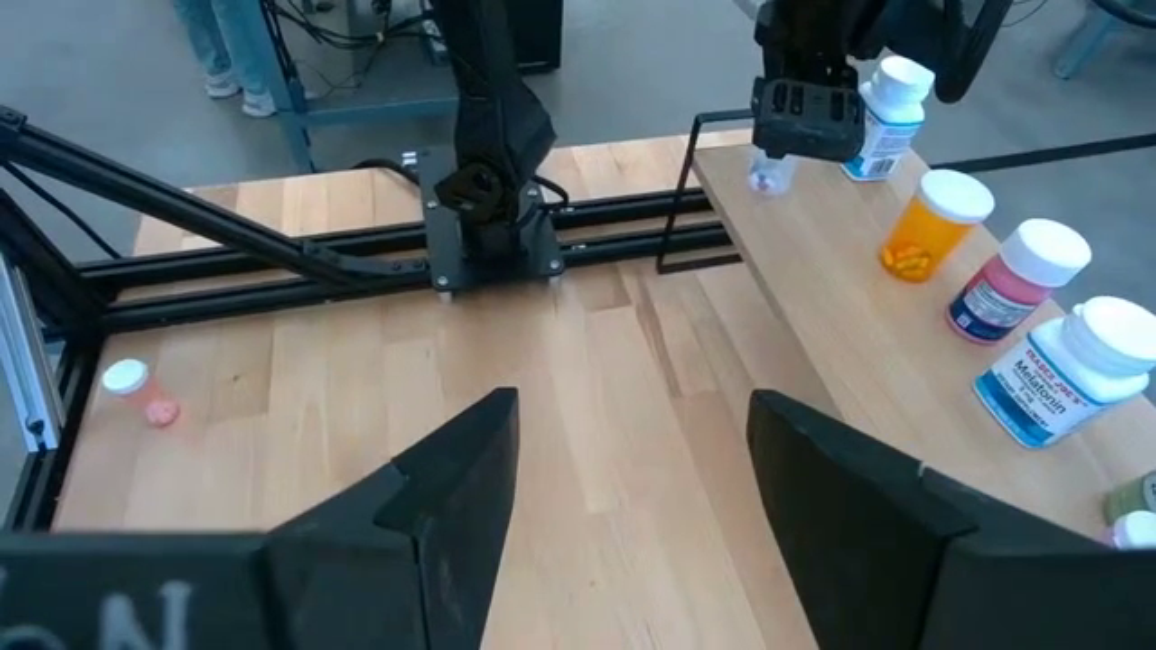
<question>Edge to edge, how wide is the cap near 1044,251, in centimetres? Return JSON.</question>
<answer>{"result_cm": 3.8}</answer>
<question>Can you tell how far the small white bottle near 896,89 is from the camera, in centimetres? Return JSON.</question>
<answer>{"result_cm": 41.5}</answer>
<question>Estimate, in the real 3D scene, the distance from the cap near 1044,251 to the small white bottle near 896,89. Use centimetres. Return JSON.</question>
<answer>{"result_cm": 16.2}</answer>
